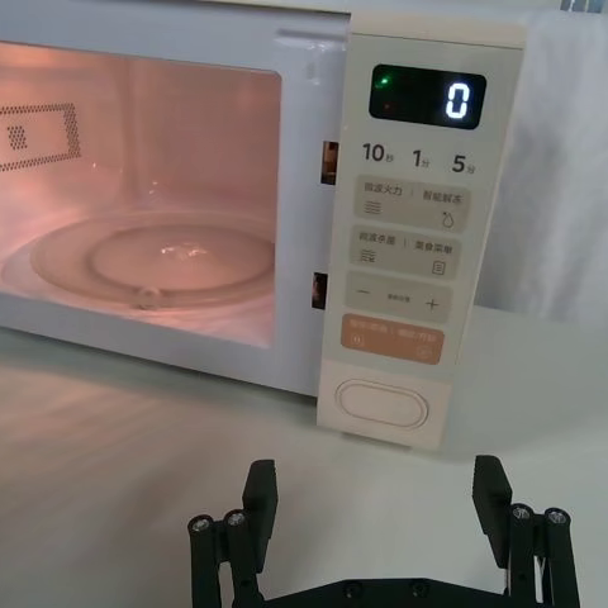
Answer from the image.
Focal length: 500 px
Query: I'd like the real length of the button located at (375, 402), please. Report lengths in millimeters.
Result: 58
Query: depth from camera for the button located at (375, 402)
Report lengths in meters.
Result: 0.310
